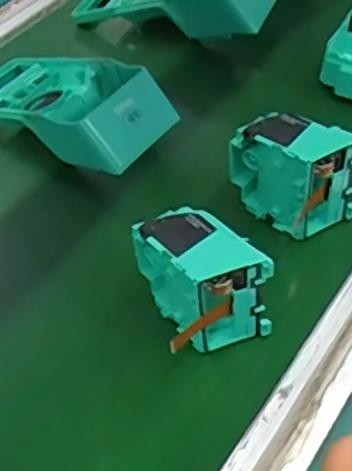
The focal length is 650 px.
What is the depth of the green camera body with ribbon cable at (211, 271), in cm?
38.3
